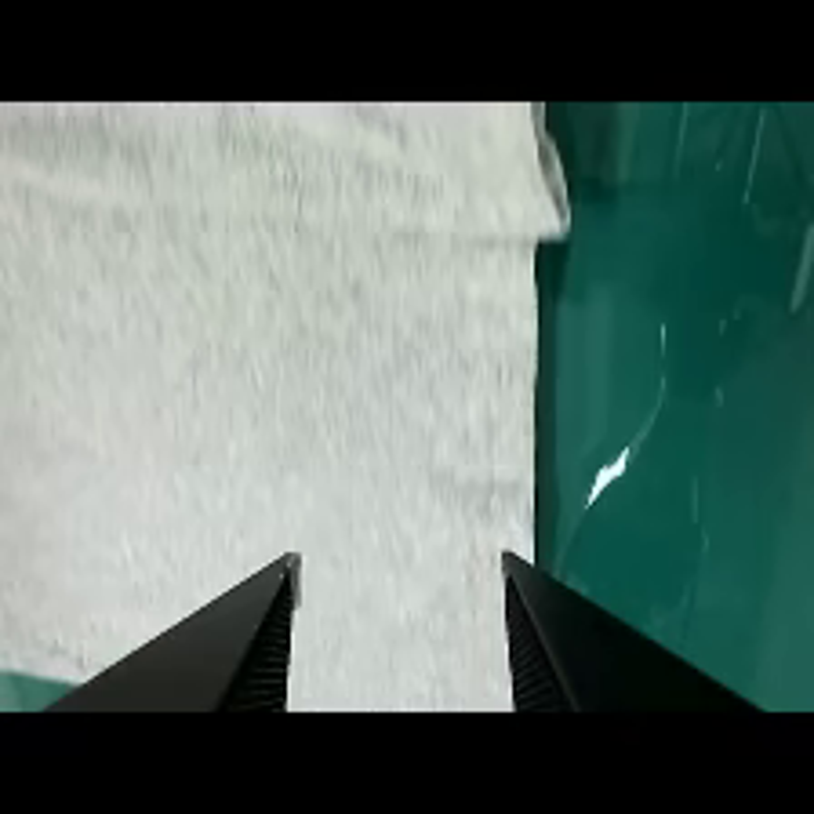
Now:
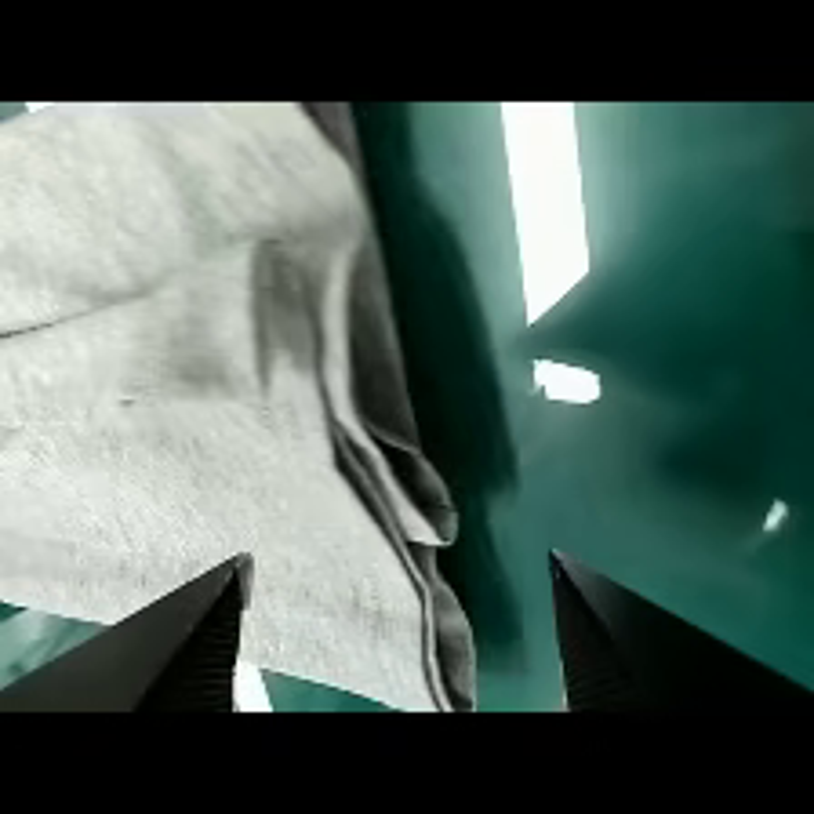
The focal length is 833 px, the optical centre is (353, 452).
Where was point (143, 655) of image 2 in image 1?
on the gripper
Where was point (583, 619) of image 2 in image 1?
on the gripper
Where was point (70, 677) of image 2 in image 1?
on the gripper
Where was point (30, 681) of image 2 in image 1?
on the gripper
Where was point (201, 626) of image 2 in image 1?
on the gripper
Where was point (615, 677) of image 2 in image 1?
on the gripper
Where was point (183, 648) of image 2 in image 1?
on the gripper
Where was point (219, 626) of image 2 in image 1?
on the gripper
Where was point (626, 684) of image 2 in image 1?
on the gripper
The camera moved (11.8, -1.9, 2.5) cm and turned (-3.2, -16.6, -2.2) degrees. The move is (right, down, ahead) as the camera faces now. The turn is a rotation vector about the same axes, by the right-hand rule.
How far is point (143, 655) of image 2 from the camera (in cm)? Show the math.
Same point in image 1: it moves with the camera, so can't triangulate
Depth by eye ≈ 12.0 cm
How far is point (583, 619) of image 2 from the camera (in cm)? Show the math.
Same point in image 1: it moves with the camera, so can't triangulate
Depth by eye ≈ 14.3 cm
